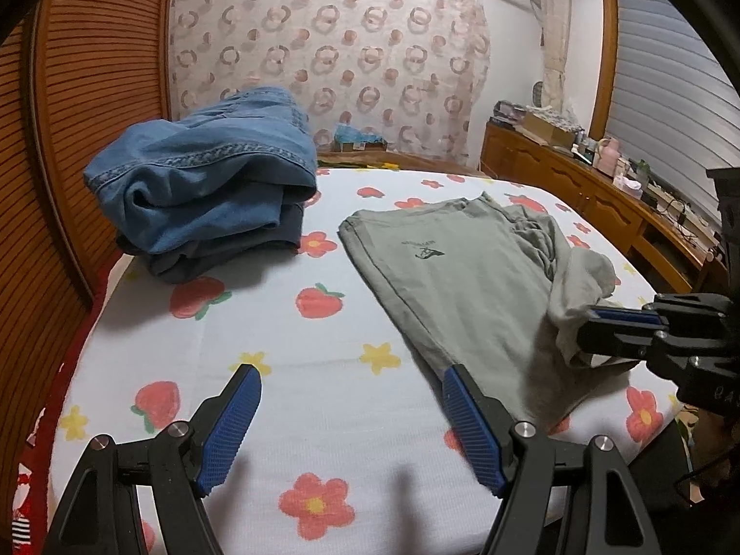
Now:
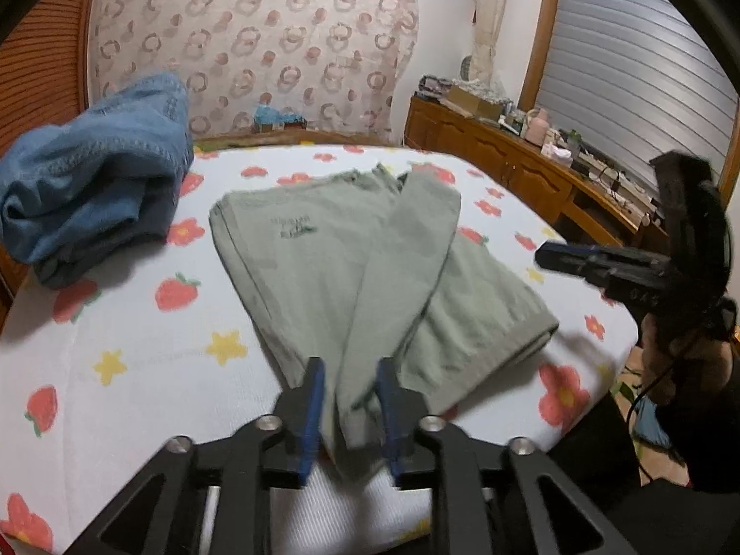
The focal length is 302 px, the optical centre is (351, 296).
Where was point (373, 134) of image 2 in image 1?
[451, 159]
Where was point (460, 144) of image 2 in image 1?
[536, 173]
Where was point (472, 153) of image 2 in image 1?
[547, 183]
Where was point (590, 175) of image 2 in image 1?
[658, 207]
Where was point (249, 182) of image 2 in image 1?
[368, 202]
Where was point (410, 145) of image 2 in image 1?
[487, 171]
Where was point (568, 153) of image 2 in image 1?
[638, 184]
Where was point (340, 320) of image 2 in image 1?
[479, 339]
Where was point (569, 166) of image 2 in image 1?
[639, 198]
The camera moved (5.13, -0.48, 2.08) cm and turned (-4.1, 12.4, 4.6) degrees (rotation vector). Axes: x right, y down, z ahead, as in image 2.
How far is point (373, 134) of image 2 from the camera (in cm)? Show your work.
In image 1: (451, 159)
Lens distortion: too large to triangulate
Depth by eye: about 198.7 cm
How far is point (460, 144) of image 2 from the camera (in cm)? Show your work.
In image 1: (536, 173)
Lens distortion: too large to triangulate
Depth by eye: about 159.4 cm
